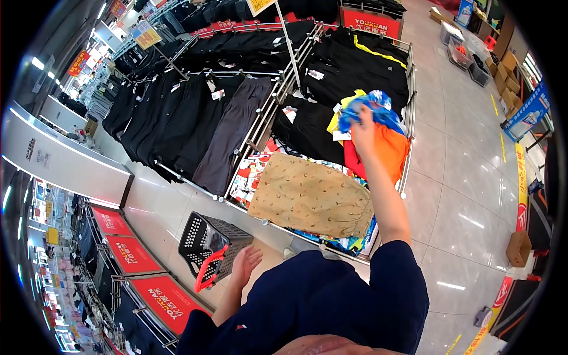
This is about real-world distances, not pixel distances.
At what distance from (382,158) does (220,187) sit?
766 millimetres

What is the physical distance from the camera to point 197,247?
1296 millimetres

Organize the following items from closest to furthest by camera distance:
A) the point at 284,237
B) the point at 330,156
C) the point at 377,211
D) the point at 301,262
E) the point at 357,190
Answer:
the point at 377,211 < the point at 301,262 < the point at 357,190 < the point at 330,156 < the point at 284,237

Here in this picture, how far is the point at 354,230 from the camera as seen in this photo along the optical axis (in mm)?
617

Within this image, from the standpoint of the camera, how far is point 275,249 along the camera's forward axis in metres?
1.388

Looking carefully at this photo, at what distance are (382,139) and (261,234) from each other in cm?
121.9

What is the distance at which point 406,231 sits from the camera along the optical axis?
1.149 feet

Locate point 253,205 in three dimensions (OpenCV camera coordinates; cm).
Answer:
(-11.5, 11.4, 74.0)

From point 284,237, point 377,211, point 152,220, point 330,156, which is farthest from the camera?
point 152,220

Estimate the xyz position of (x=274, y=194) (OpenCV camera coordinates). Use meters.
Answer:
(-0.031, 0.069, 0.746)

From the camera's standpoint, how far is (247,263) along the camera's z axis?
562mm

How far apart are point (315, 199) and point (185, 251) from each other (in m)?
1.080

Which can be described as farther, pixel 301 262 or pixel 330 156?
pixel 330 156

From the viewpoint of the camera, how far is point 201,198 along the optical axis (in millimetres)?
1705

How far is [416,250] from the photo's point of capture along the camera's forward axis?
1166mm

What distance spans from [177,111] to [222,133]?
1.576 ft

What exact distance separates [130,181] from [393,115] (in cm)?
297.4

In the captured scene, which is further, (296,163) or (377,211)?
(296,163)

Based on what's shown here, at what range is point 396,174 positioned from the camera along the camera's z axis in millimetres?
717

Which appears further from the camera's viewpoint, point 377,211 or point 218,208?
point 218,208

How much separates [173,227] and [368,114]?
208.4 cm

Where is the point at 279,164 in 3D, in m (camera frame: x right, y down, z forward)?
(-0.010, -0.053, 0.750)

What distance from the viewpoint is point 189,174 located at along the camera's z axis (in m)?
0.897
